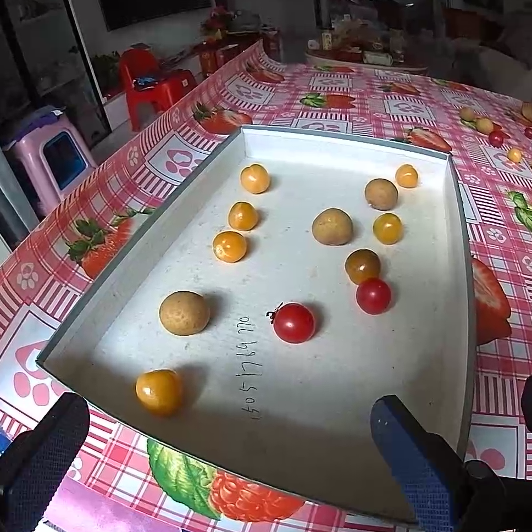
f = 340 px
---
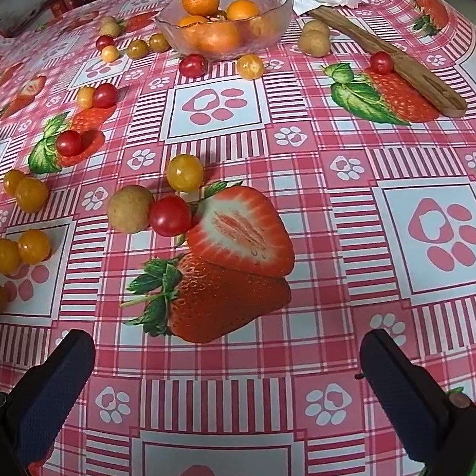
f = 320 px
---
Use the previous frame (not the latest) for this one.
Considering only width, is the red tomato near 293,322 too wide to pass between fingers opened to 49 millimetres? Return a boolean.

False

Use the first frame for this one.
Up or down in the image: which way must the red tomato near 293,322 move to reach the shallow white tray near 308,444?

Down

